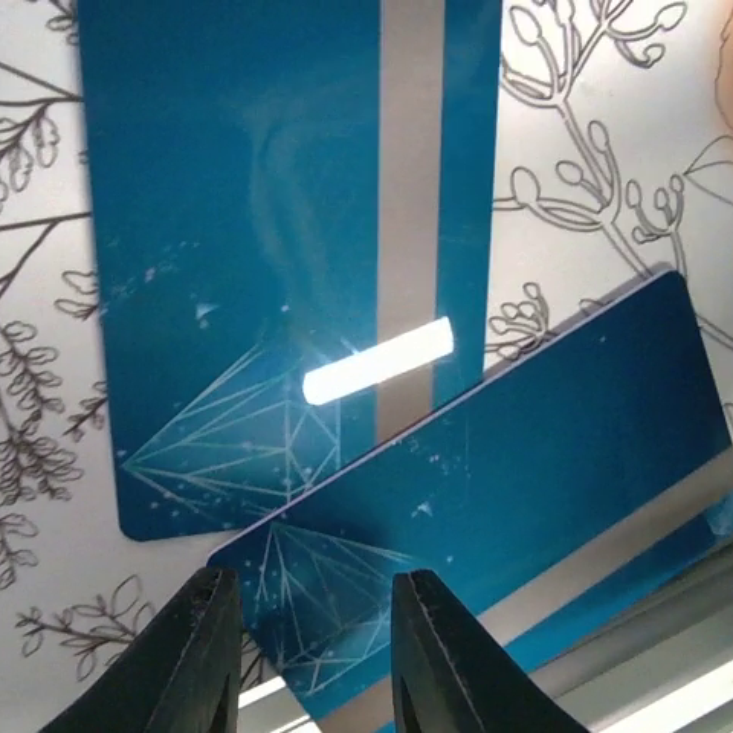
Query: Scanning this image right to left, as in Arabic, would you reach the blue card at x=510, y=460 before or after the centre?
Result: before
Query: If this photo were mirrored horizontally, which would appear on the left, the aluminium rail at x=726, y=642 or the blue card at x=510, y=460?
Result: the aluminium rail
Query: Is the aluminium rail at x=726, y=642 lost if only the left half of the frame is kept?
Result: yes
